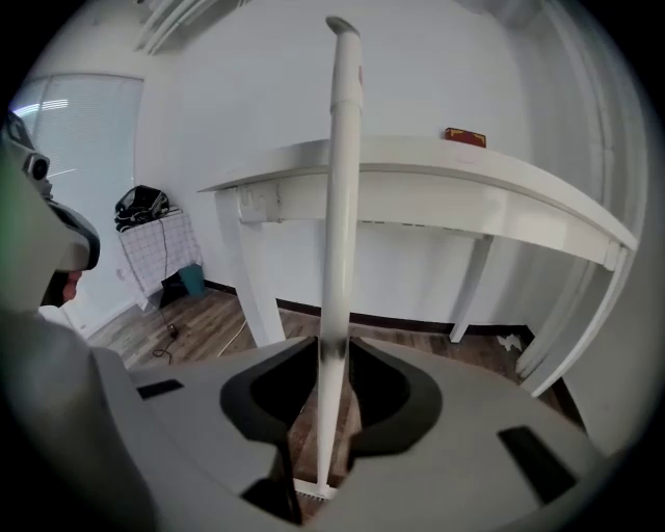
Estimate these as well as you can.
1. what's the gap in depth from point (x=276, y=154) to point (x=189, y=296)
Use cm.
101.3 cm
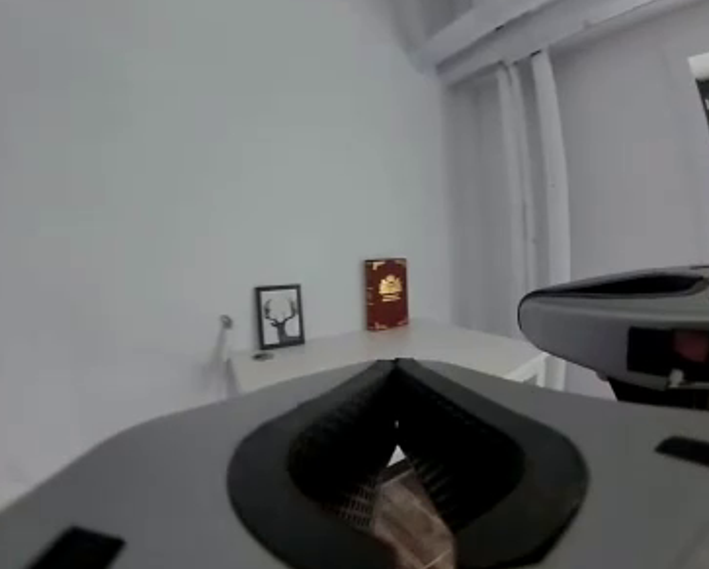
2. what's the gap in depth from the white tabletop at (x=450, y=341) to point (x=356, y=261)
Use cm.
15.7 cm
